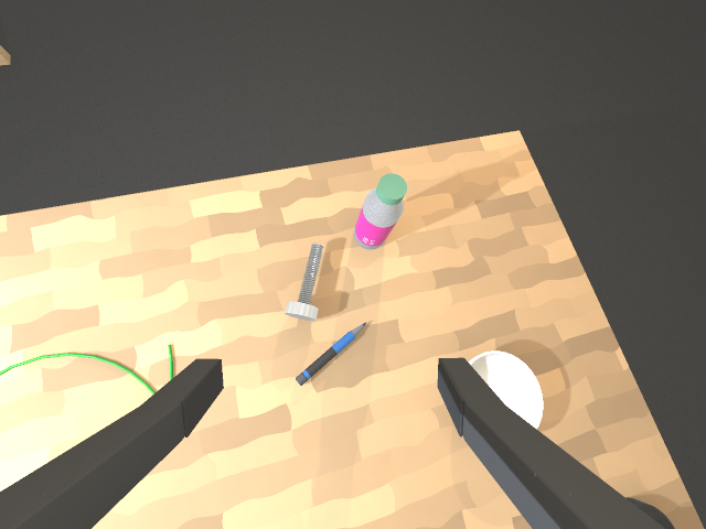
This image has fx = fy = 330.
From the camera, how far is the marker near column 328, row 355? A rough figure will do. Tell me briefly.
0.40 m from the camera.
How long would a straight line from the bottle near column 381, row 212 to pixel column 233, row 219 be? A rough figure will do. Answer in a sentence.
I get 0.21 m.
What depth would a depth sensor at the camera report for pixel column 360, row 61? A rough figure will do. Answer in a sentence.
The camera is 1.74 m from pixel column 360, row 61.
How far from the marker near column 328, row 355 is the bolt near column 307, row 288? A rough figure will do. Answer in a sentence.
My estimate is 0.08 m.
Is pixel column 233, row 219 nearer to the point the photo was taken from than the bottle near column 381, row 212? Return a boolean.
False
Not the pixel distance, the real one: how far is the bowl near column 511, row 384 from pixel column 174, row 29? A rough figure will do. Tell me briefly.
Roughly 2.09 m.
